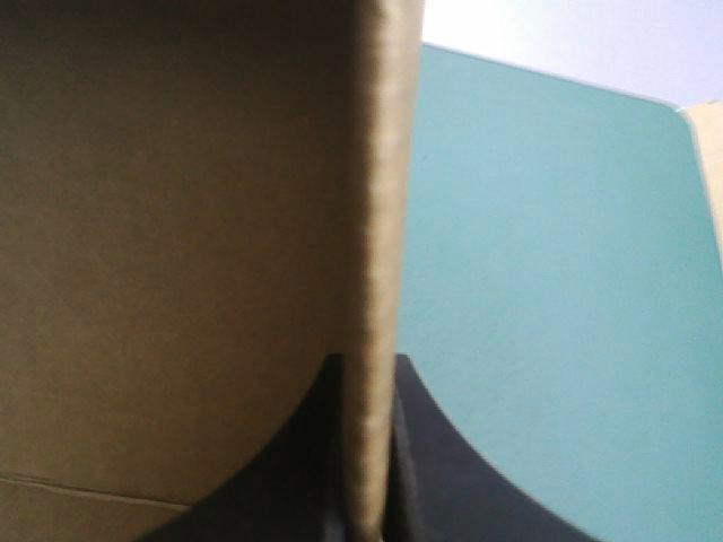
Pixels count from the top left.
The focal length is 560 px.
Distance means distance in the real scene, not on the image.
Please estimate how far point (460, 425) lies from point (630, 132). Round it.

37 cm

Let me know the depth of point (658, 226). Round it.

55 cm

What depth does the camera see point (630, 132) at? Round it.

60 cm

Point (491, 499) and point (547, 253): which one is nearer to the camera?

point (491, 499)

